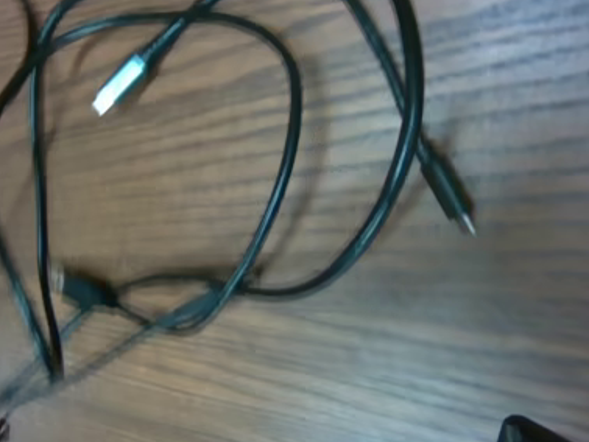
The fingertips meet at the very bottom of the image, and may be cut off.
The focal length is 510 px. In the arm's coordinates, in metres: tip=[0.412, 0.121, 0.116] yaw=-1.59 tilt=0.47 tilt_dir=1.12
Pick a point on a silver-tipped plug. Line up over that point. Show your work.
Silver-tipped plug: pixel (128, 77)
Going straight down, the gripper lands at: (379, 275)
Offset right in the image ≈ -0.117 m
Offset up in the image ≈ 0.080 m
Image right, in the arm's axes = (cos(yaw), sin(yaw)) = (cos(-1.59), sin(-1.59)) = (-0.019, -1.000)
Image up, in the arm's axes = (-sin(yaw), cos(yaw)) = (1.000, -0.019)
Move = offset right × image right + offset up × image up = -0.117 × (-0.019, -1.000) + 0.080 × (1.000, -0.019) = (0.082, 0.115) m
New position = tip + move = (0.412, 0.121) + (0.082, 0.115) = (0.494, 0.236) m
Distance to move = √(0.082² + 0.115²) = 0.141 m
Lined up before moving (within 0.02 m)? 0.141 ≥ 0.02, so no
